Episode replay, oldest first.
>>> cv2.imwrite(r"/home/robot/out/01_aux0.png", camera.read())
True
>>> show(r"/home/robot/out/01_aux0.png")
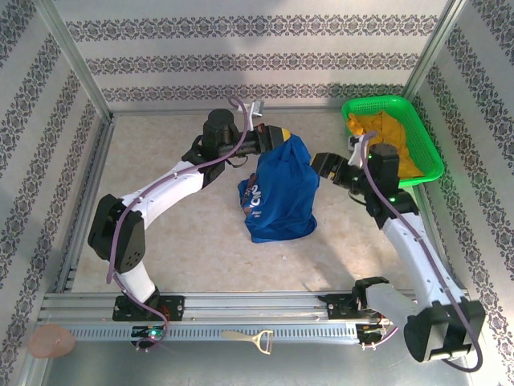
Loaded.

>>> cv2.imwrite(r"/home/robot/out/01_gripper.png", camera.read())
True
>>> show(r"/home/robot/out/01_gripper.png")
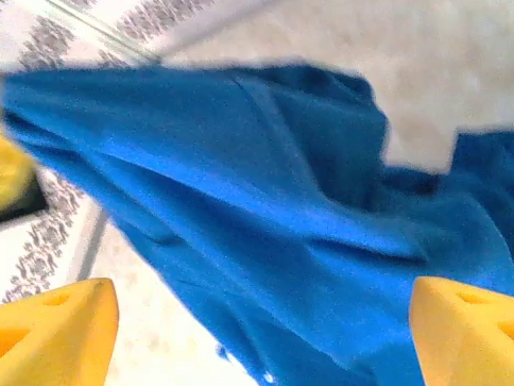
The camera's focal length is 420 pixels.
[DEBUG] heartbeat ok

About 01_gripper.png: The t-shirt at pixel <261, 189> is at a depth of 13.0 centimetres.
